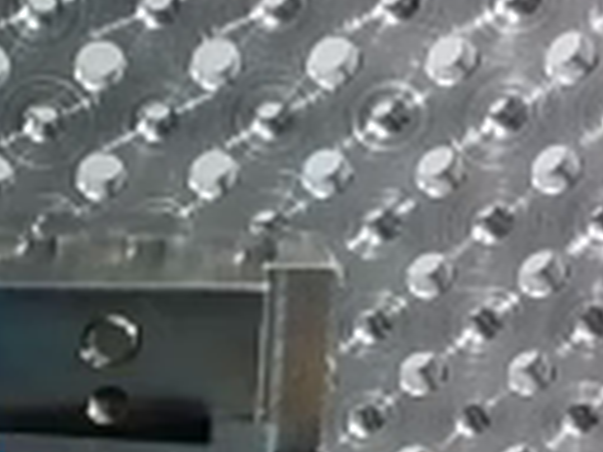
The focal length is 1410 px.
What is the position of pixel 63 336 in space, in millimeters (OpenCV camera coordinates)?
(-21, 10, 124)

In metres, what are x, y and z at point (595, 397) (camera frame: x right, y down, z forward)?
(0.055, 0.033, 0.281)

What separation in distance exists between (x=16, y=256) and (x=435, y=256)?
0.148 metres

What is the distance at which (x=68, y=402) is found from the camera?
125 millimetres

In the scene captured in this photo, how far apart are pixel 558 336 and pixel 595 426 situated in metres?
0.021

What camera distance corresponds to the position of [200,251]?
0.427ft

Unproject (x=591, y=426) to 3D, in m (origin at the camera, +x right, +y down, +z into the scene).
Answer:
(0.055, 0.039, 0.284)

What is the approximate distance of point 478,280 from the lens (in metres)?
0.269

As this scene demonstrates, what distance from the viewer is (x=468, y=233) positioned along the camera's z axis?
265 millimetres

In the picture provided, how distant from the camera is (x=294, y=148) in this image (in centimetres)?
25.5

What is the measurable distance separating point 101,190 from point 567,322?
9.1 centimetres

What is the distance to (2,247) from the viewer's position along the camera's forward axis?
0.421 feet

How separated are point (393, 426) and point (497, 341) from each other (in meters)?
0.025

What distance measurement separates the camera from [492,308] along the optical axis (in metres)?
0.271

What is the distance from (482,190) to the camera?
26.3 centimetres

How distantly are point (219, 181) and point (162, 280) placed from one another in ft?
0.431

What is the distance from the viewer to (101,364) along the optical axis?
12.5 centimetres

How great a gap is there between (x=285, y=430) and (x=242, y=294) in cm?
1.7
